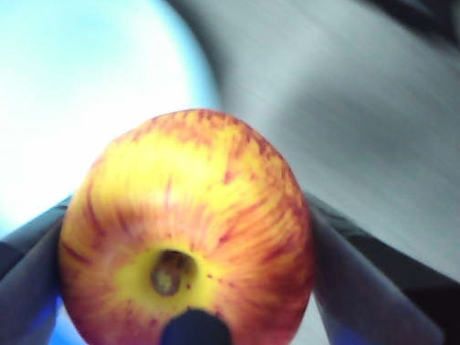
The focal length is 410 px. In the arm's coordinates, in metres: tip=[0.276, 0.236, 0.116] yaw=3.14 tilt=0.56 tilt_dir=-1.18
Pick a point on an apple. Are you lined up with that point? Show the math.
Apple: at (187, 227)
Where the gripper would land: (189, 204)
Error right in the image ~ 0.009 m
Error up in the image ~ -0.003 m
Image right, in the arm's axes = (cos(yaw), sin(yaw)) = (cos(3.14), sin(3.14)) = (-1.000, 0.002)
Image up, in the arm's axes = (-sin(yaw), cos(yaw)) = (-0.002, -1.000)
Move = error right * image right + error up * image up = 0.009 * (-1.000, 0.002) + (-0.003) * (-0.002, -1.000) = (-0.009, 0.003) m
New position = tip + move = (0.276, 0.236) + (-0.009, 0.003) = (0.267, 0.239) m
Length of the move = sqrt((-0.009)**2 + 0.003**2) = 0.009 m
Lined up (within 0.02 m)? 0.009 < 0.02, so yes
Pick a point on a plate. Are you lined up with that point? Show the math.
Plate: at (46, 80)
Where the gripper would land: (189, 204)
Error right in the image ~ -0.118 m
Error up in the image ~ 0.071 m
Image right, in the arm's axes = (cos(yaw), sin(yaw)) = (cos(3.14), sin(3.14)) = (-1.000, 0.002)
Image up, in the arm's axes = (-sin(yaw), cos(yaw)) = (-0.002, -1.000)
Move = error right * image right + error up * image up = -0.118 * (-1.000, 0.002) + 0.071 * (-0.002, -1.000) = (0.118, -0.071) m
New position = tip + move = (0.276, 0.236) + (0.118, -0.071) = (0.394, 0.165) m
Length of the move = sqrt(0.118**2 + (-0.071)**2) = 0.138 m
Lined up (within 0.02 m)? 0.138 >= 0.02, so no
